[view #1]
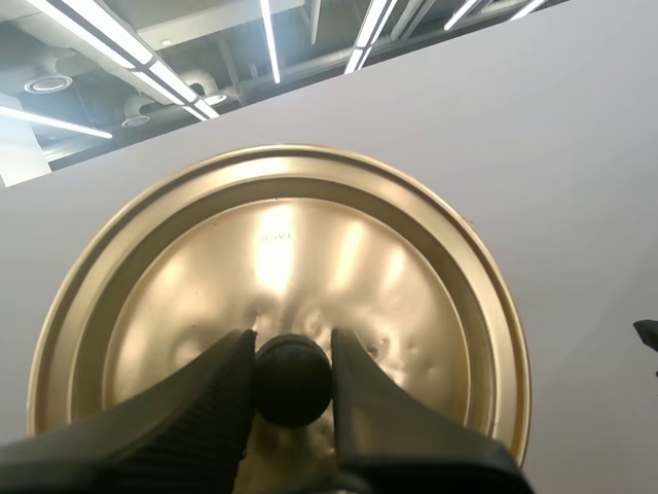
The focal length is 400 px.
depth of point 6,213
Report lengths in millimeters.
471 millimetres
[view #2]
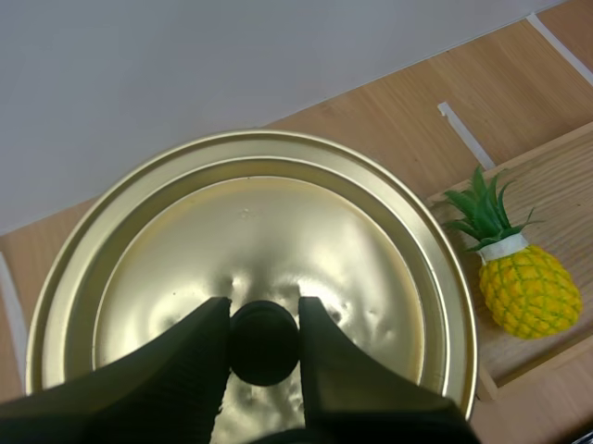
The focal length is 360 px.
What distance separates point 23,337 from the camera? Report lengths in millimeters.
300 millimetres
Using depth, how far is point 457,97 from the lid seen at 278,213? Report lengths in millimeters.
310 millimetres
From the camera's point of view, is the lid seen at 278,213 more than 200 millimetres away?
no
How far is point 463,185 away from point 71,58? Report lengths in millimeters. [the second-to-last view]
3785 millimetres
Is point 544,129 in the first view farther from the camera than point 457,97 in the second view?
yes
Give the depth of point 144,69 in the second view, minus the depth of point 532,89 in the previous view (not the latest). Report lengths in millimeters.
-253 millimetres
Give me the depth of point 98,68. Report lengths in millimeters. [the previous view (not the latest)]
3652 millimetres
